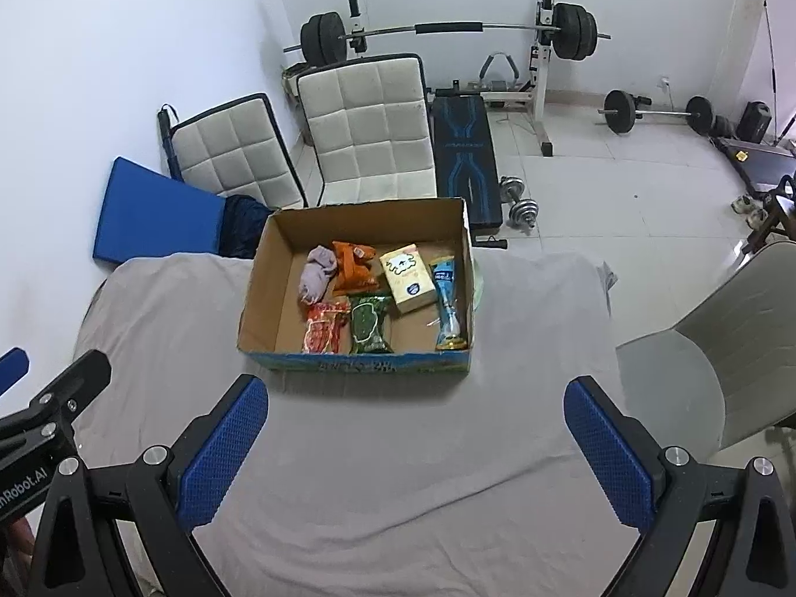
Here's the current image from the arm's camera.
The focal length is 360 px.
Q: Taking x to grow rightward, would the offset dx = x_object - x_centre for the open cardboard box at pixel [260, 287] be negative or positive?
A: negative
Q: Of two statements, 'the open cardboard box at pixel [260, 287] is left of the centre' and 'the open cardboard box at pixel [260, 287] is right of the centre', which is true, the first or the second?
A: the first
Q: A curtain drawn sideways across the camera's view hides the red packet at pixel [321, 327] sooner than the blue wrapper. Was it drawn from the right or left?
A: left
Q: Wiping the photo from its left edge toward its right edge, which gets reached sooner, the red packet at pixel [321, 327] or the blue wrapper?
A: the red packet
